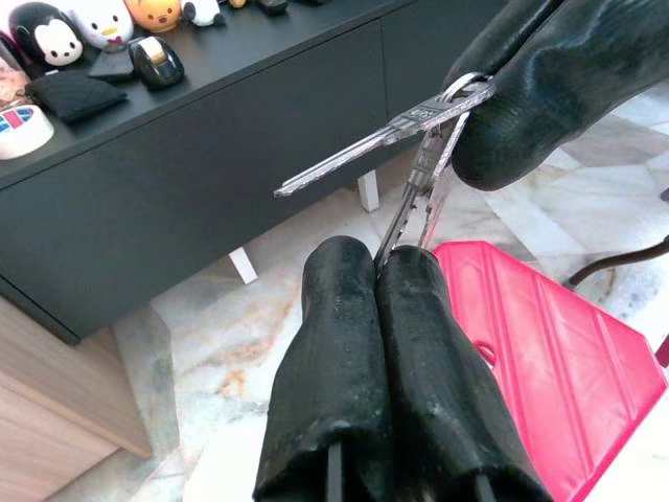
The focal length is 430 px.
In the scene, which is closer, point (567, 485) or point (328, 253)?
point (328, 253)

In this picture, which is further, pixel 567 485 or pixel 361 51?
pixel 361 51

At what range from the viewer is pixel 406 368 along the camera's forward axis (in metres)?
0.06

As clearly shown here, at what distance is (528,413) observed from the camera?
0.38m

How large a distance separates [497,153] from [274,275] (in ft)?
3.47

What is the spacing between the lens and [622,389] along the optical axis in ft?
1.25

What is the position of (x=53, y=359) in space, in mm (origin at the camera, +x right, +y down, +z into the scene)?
(-478, 182, 708)

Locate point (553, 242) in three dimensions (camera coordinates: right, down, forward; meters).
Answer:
(0.533, -0.021, 1.051)

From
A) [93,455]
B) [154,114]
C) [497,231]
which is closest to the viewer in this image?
[154,114]

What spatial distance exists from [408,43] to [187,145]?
481 millimetres

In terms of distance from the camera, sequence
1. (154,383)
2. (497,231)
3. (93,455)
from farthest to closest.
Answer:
(497,231) → (154,383) → (93,455)

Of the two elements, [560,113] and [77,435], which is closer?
[560,113]

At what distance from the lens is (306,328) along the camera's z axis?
70 mm

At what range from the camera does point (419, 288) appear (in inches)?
3.04

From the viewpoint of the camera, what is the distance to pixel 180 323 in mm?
1068

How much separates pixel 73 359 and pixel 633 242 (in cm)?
124.0

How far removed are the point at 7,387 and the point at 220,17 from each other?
737 millimetres

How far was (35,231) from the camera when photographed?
0.64m

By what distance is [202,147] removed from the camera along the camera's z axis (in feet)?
2.37

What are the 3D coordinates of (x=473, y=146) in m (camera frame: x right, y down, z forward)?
(0.028, -0.022, 0.088)

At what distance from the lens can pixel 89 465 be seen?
2.540 feet

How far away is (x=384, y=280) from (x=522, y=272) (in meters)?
0.44

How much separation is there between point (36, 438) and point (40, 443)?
0.054 ft
